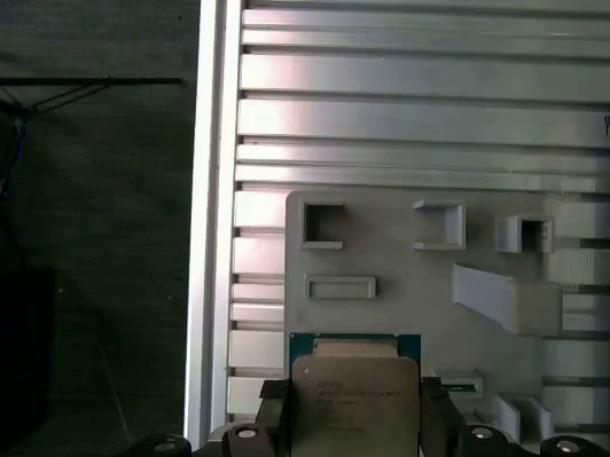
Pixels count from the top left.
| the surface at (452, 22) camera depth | 0.39 meters |
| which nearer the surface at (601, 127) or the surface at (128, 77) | the surface at (601, 127) |
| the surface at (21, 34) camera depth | 1.30 meters |
